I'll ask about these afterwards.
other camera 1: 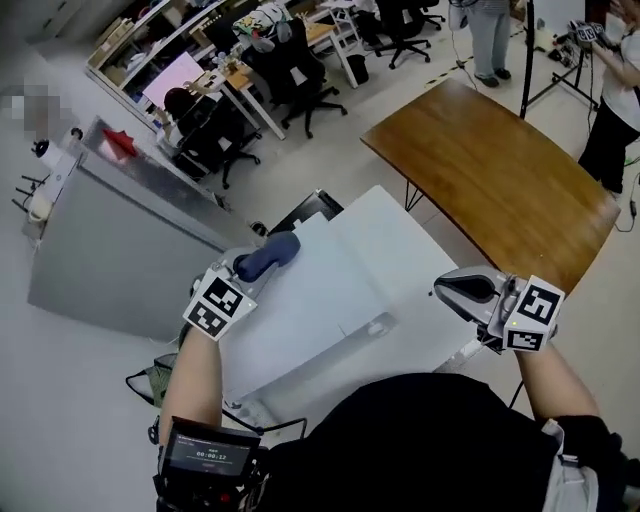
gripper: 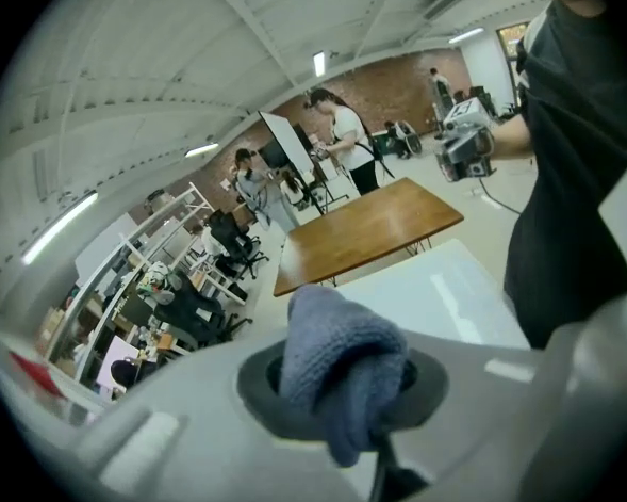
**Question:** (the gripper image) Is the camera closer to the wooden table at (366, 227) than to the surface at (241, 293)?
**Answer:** Yes

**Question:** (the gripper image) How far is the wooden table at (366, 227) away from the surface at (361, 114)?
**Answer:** Around 4.16 m

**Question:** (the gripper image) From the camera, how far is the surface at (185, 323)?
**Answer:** Around 1.22 m

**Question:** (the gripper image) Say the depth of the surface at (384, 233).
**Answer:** Around 0.70 m

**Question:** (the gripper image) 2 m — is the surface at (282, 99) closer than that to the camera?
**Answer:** No

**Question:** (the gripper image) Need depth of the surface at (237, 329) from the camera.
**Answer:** Around 1.81 m

